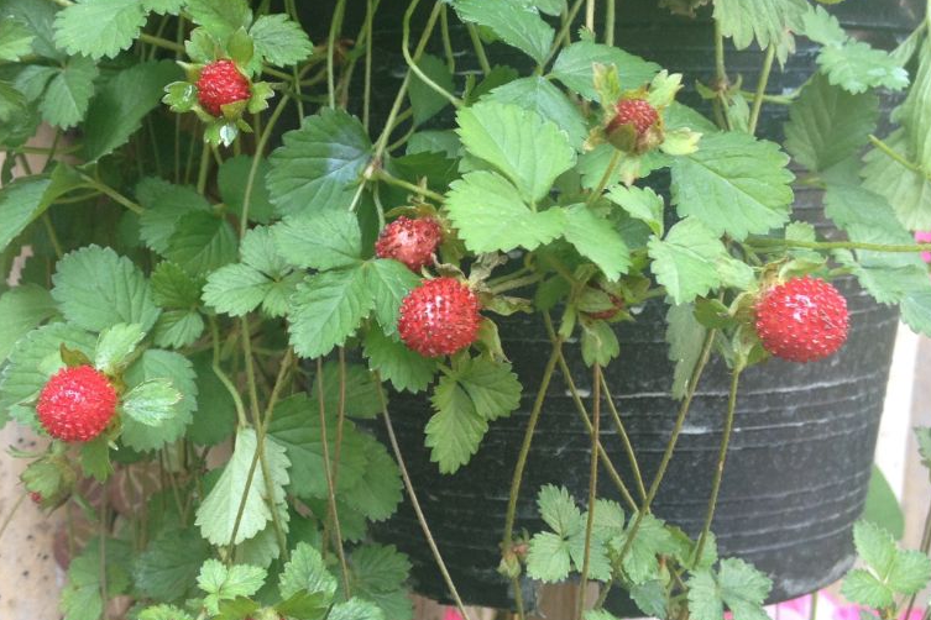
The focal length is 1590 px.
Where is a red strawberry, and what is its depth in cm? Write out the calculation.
Pixel: (803, 320)
Opposite edges: (757, 321), (848, 319)
Size in the image = √((848 - 757)² + (321 - 319)²) = 91 px
Real size ≈ 1.6 cm
Distance from the camera = focal length · real size / size in the image = 1590 · 1.6 / 91 = 28.0 cm
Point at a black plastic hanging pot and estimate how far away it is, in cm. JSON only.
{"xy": [774, 397], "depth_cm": 34.3}
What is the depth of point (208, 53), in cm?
30.0
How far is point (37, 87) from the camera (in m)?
0.33
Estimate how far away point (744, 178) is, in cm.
28.7
